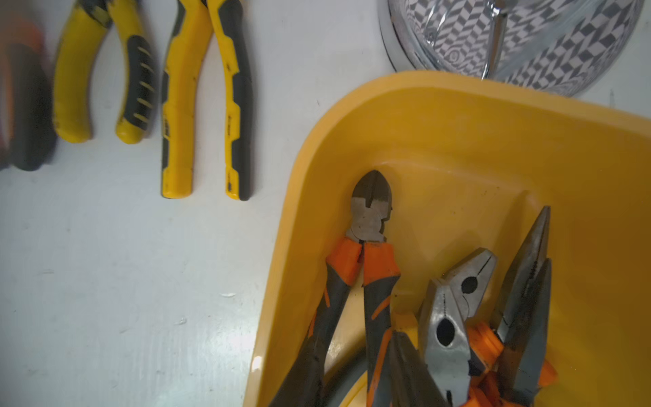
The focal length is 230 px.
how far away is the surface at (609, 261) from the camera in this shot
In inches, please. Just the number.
4.3
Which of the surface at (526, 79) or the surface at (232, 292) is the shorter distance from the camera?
surface at (526, 79)
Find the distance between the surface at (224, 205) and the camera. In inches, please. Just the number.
5.9
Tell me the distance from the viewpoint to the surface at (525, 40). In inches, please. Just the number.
4.6
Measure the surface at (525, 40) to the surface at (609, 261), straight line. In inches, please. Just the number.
4.4
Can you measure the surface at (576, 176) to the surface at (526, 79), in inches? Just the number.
2.1
